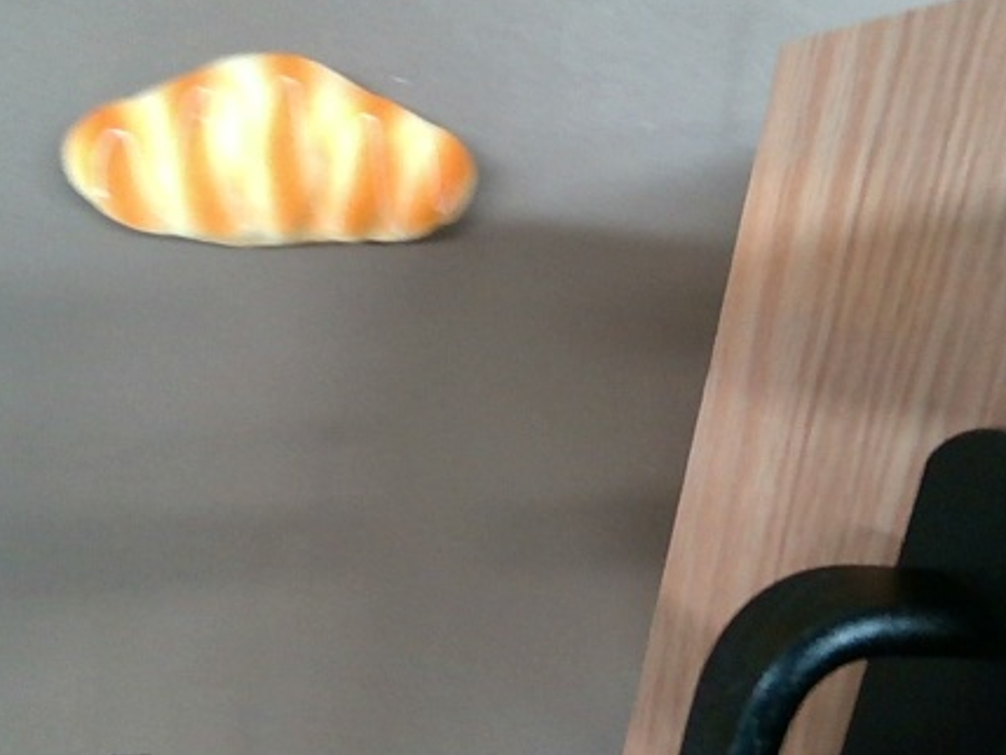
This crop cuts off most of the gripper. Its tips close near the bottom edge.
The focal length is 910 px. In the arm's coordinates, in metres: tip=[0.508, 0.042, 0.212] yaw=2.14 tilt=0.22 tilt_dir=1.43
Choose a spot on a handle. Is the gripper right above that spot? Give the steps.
Handle: pixel (744, 695)
Where the gripper would land: (364, 407)
Error right in the image ≈ 0.040 m
Error up in the image ≈ 0.030 m, ignoring height (the point only appears below the landing spot because of the viewpoint)
Image right, in the arm's axes = (cos(yaw), sin(yaw)) = (cos(2.14), sin(2.14)) = (-0.539, 0.842)
Image up, in the arm's axes = (-sin(yaw), cos(yaw)) = (-0.842, -0.539)
Move = error right * image right + error up * image up = 0.040 * (-0.539, 0.842) + 0.030 * (-0.842, -0.539) = (-0.047, 0.018) m
Target = tip + move = (0.508, 0.042) + (-0.047, 0.018) = (0.461, 0.060) m
Distance to move = sqrt((-0.047)^2 + 0.018^2) = 0.050 m
Lined up (within 0.02 m)? 0.050 >= 0.02, so no
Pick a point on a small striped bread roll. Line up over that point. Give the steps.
Small striped bread roll: pixel (268, 153)
Where the gripper would land: (364, 407)
Error right in the image ≈ -0.028 m
Error up in the image ≈ 0.097 m
Image right, in the arm's axes = (cos(yaw), sin(yaw)) = (cos(2.14), sin(2.14)) = (-0.539, 0.842)
Image up, in the arm's axes = (-sin(yaw), cos(yaw)) = (-0.842, -0.539)
Move = error right * image right + error up * image up = -0.028 * (-0.539, 0.842) + 0.097 * (-0.842, -0.539) = (-0.067, -0.076) m
Target = tip + move = (0.508, 0.042) + (-0.067, -0.076) = (0.441, -0.034) m
Distance to move = sqrt((-0.067)^2 + (-0.076)^2) = 0.101 m
Lined up before moving (within 0.02 m)? 0.101 >= 0.02, so no
